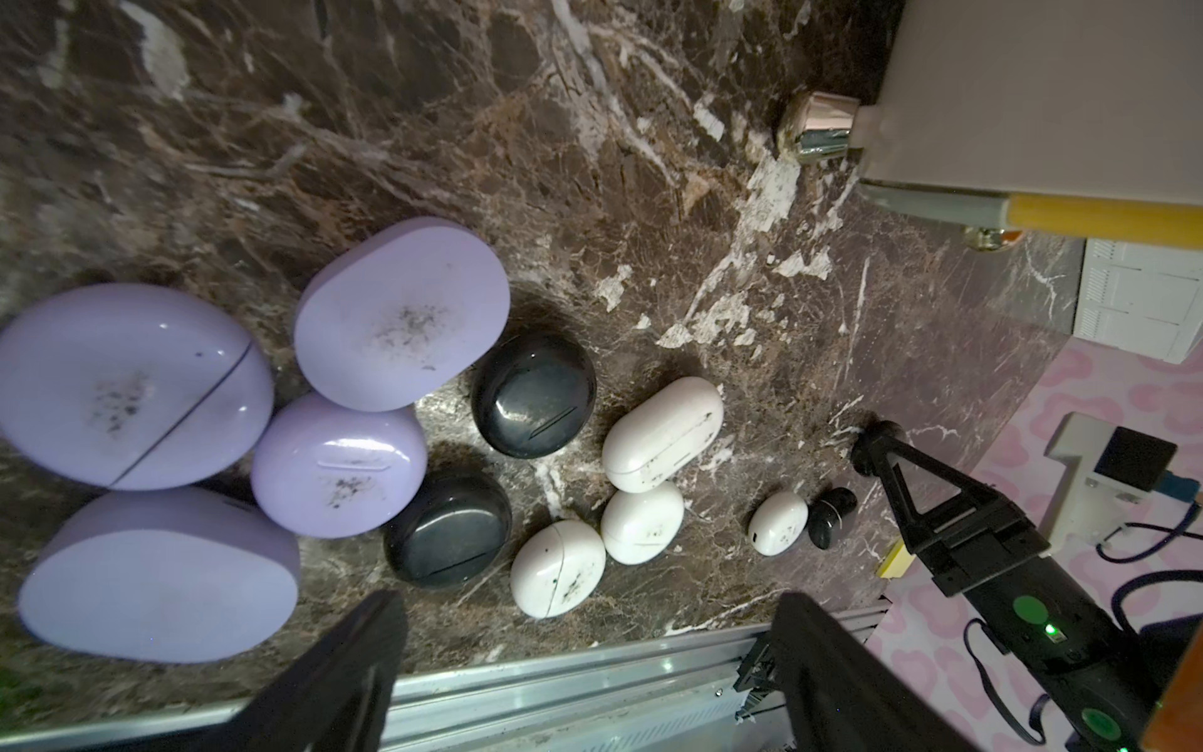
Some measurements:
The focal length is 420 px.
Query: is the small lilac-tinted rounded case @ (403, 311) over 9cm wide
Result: no
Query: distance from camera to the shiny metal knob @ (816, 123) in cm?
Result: 16.4cm
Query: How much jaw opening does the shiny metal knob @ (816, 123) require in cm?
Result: 2.6cm
